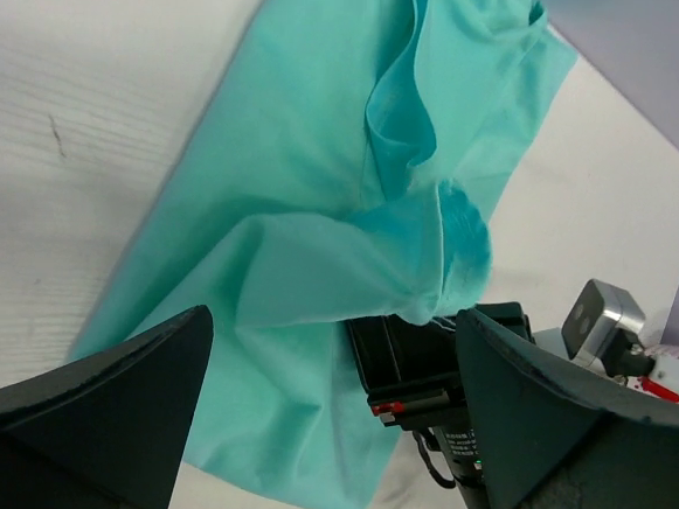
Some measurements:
Question: Check whether point (260,32) lies at a greater depth than point (445,23).
Answer: No

Question: What depth would a depth sensor at the camera report for point (92,269)?
Answer: Approximately 21.2 centimetres

Question: I'd like the distance from the camera to point (496,286).
Answer: Approximately 41.5 centimetres

Question: Range to point (483,500)?
Answer: Approximately 28.0 centimetres

Question: How far is point (216,326) from me, looking through this camera?
Answer: Approximately 24.8 centimetres

